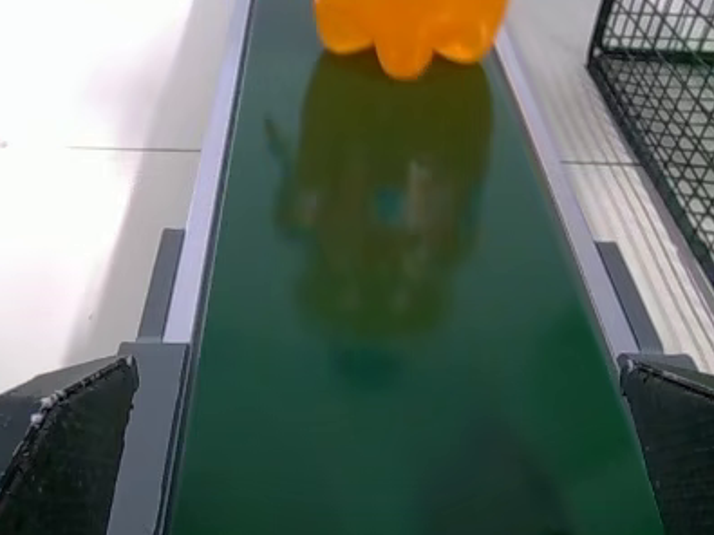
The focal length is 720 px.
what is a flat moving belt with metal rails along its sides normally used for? it's normally used to carry items from one place to another.
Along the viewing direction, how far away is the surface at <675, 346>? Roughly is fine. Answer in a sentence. It's 24cm away.
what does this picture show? a shiny dark green strip like a conveyor belt runs between two metal rails, with a glossy orange object at the far end, a black mesh basket to the right and dark gripper fingers at the bottom corners.
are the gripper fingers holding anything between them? no, there's nothing held between the fingers.
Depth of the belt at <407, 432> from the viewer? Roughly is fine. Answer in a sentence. I'd estimate 13cm.
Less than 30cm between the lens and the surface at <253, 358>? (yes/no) Yes.
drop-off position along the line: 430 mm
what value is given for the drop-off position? the drop-off position is given as 430 mm.
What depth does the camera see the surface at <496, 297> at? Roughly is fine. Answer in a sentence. The depth is 16cm.
